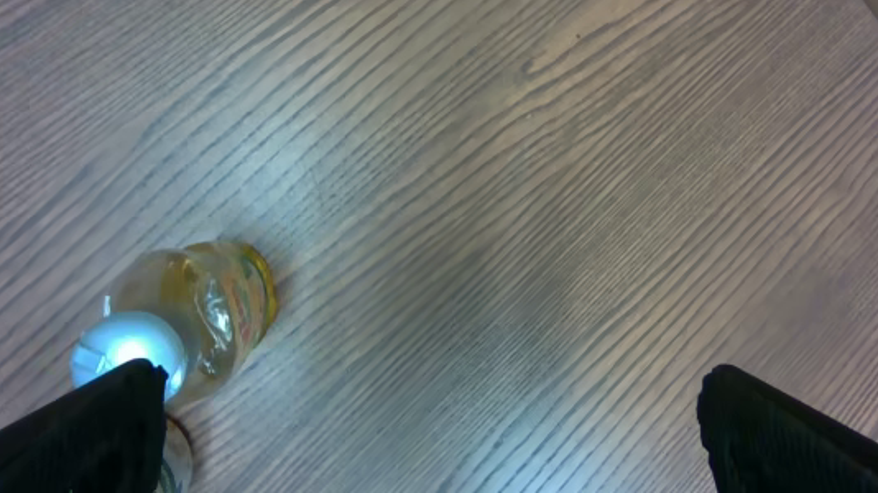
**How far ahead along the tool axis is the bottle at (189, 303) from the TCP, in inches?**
3.2 inches.

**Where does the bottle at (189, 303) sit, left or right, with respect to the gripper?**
Left.

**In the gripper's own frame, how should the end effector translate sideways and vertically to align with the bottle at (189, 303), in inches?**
3.6 inches left; 1.6 inches down.

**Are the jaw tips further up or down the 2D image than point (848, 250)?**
Down.

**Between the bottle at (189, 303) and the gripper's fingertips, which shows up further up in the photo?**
The bottle at (189, 303).

